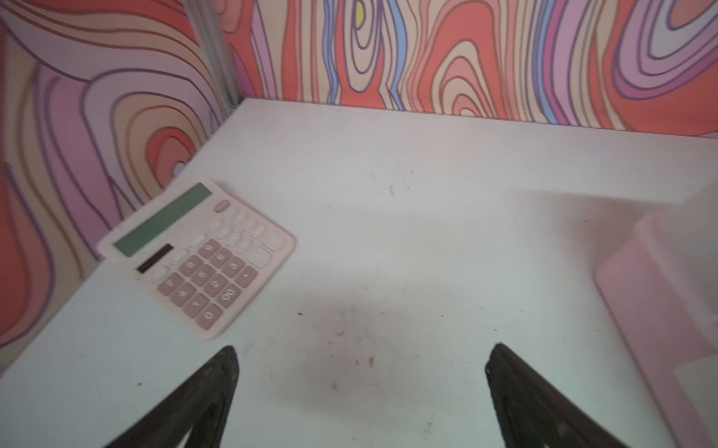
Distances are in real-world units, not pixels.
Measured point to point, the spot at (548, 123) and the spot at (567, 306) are 15.4 inches apart.
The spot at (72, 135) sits 11.4 inches from the camera.
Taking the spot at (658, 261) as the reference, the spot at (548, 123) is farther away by 11.8 inches.
